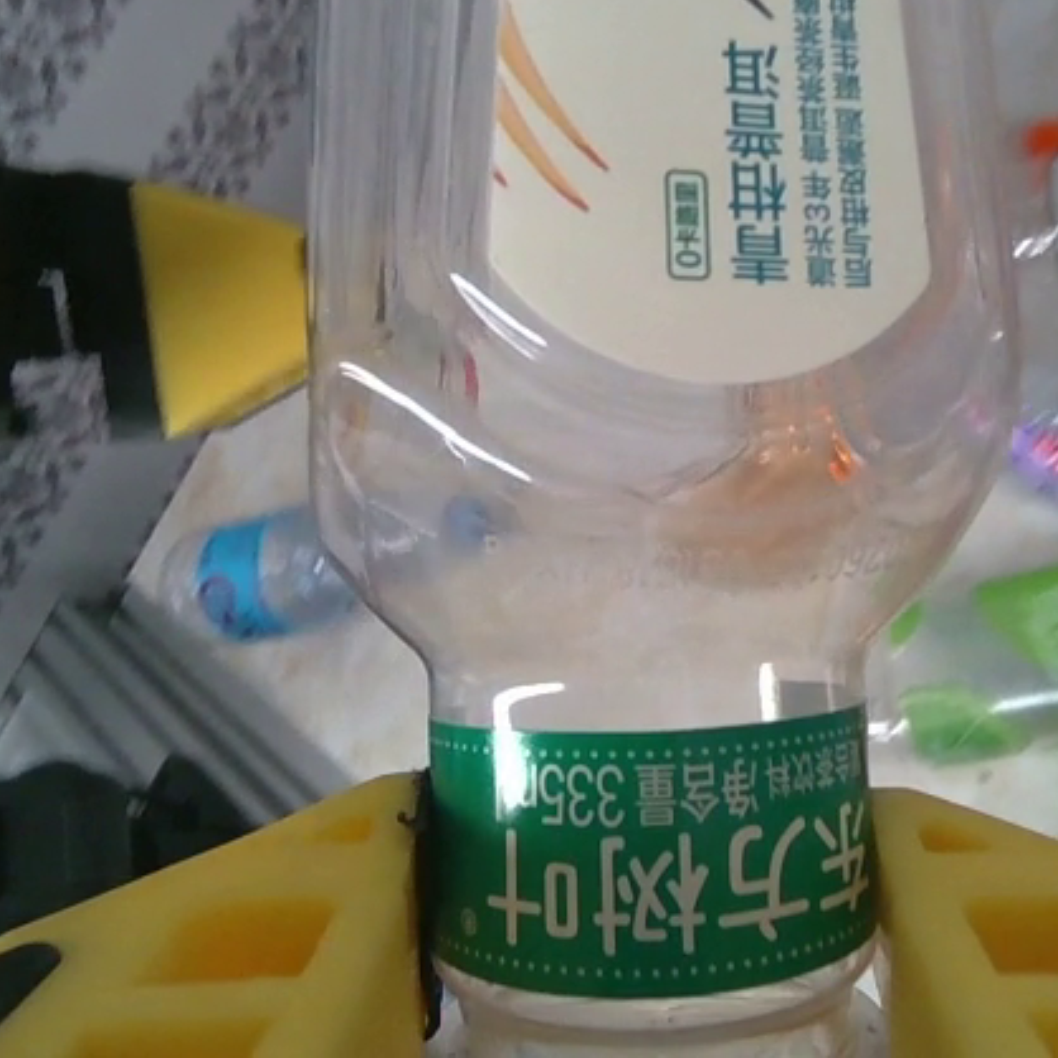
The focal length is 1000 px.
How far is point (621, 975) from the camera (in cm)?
7.0
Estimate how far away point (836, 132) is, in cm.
8.2
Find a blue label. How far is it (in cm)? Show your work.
Pixel: (229, 563)
Edge pixels: (226, 530), (248, 639)
Span in pixels = sqrt((248 - 226)**2 + (639 - 530)**2) = 111 px
Actual span ~ 6.0 cm
Distance = focal length * actual span / span in pixels = 1000 * 6.0 / 111 = 54.1 cm
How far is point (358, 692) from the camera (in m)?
0.544
